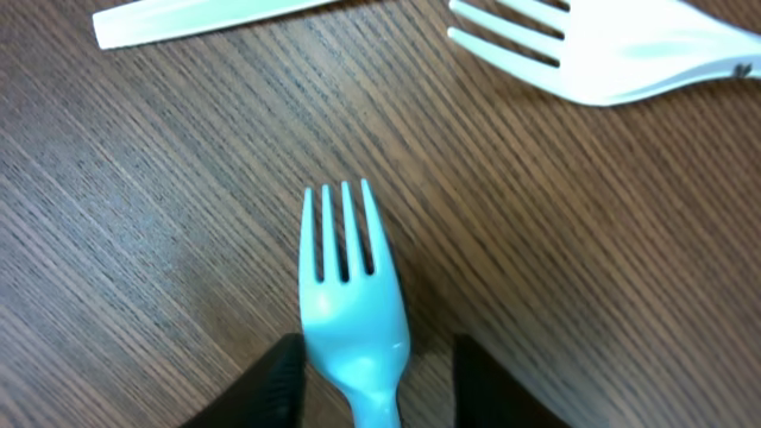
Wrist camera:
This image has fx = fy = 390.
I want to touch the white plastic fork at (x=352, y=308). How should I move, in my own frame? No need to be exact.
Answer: 1 centimeter to the left, 1 centimeter up, 0 centimeters forward
